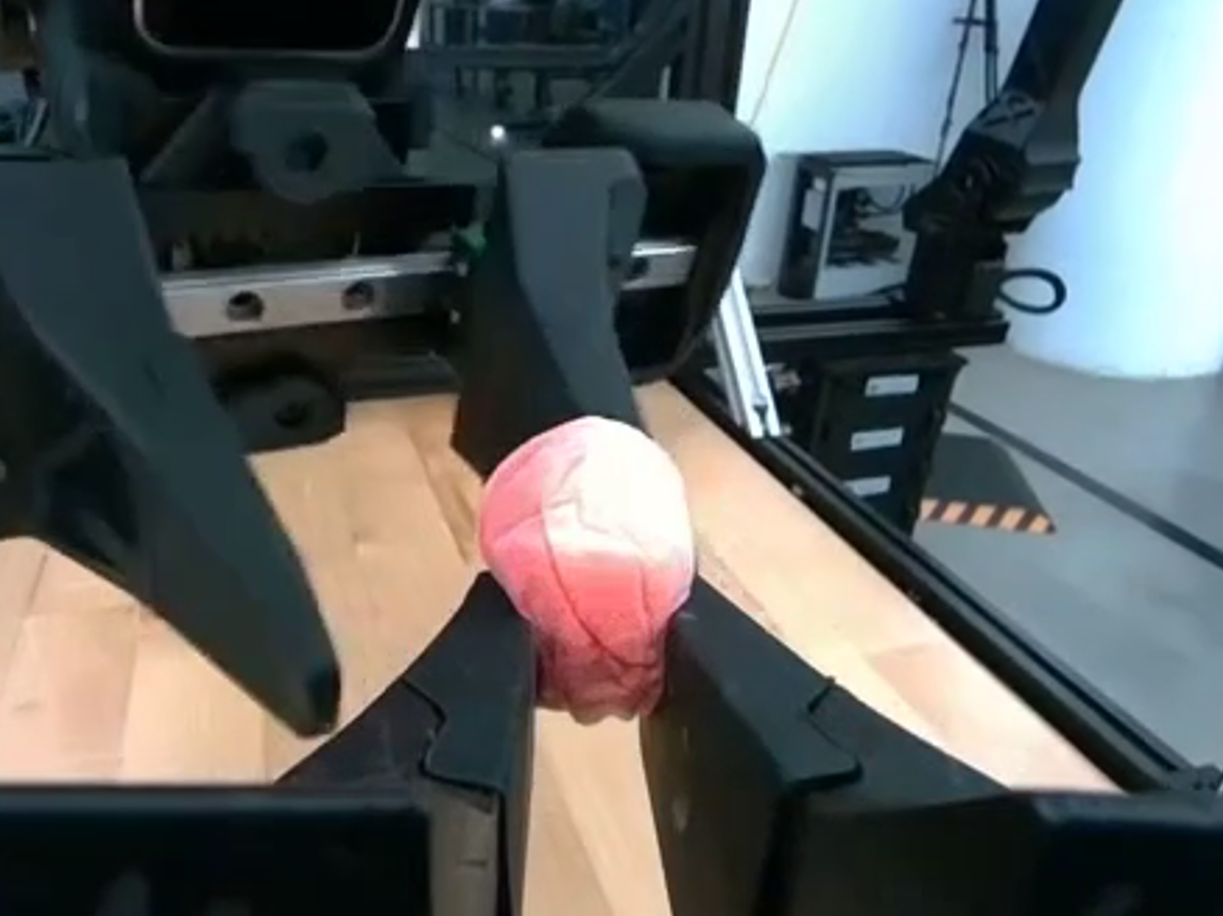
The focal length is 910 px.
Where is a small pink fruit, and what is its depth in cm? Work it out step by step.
Location: (587, 557)
Opposite edges: (564, 423), (619, 717)
Apparent span = √((619 - 564)² + (717 - 423)²) = 299 px
Actual span ≈ 3.3 cm
Depth = focal length × actual span / apparent span = 910 × 3.3 / 299 = 10.0 cm
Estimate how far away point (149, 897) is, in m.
0.035
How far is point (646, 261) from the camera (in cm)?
18.5
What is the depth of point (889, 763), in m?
0.061
